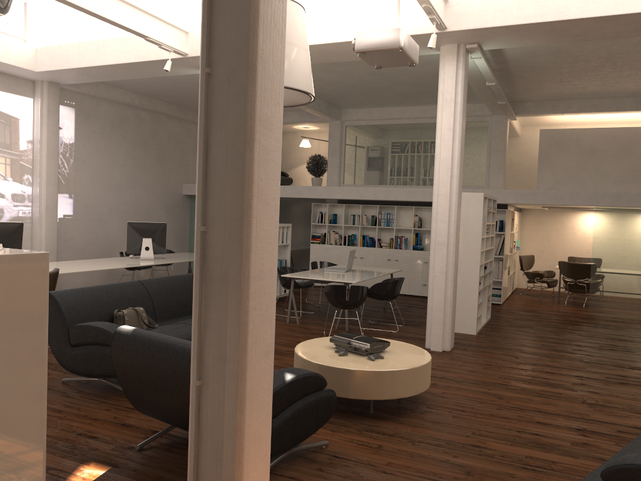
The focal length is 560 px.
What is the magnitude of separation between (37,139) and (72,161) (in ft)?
4.00

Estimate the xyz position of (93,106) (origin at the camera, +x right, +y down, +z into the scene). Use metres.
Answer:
(-5.96, -3.51, 14.57)

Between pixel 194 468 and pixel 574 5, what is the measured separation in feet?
24.6

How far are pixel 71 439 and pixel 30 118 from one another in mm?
10093

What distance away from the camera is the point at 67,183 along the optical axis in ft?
45.8

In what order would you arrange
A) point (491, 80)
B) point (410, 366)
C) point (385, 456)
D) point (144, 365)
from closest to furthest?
point (144, 365) → point (385, 456) → point (410, 366) → point (491, 80)

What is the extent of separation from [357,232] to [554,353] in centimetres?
792

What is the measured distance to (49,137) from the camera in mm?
12995

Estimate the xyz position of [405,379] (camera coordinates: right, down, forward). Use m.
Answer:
(0.91, 1.48, 5.94)

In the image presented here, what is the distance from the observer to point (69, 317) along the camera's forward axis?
6586 mm

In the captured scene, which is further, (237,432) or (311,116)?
(311,116)

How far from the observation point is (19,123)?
41.6 ft

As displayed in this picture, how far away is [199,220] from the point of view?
340 cm

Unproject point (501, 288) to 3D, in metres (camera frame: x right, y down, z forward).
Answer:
(4.80, 1.27, 14.74)

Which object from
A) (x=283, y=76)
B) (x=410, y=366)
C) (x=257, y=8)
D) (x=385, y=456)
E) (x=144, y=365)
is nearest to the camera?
(x=257, y=8)

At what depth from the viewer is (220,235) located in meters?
3.35

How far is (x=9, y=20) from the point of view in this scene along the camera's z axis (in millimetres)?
12300

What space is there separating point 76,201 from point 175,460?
11060mm

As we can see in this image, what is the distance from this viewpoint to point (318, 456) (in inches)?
197

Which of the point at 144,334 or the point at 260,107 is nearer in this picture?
the point at 260,107

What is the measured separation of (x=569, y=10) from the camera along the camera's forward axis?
759cm

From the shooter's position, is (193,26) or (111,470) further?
(193,26)

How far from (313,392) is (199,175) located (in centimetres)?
241
